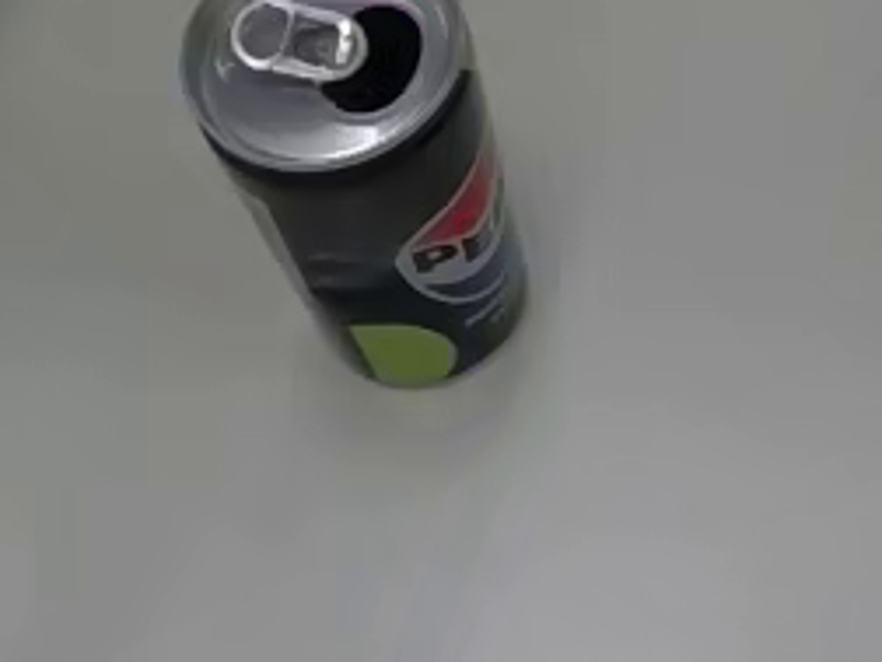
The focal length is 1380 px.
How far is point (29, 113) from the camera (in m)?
0.378
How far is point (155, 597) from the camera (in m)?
0.313
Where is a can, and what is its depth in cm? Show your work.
Pixel: (355, 110)
Endpoints: (256, 215), (482, 102)
Size in the image = √((482 − 256)² + (215 − 102)²) = 253 px
Physical size ≈ 4.7 cm
Distance from the camera = focal length × physical size ÷ size in the image = 1380 × 4.7 ÷ 253 = 25.6 cm
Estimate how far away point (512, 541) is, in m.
0.308
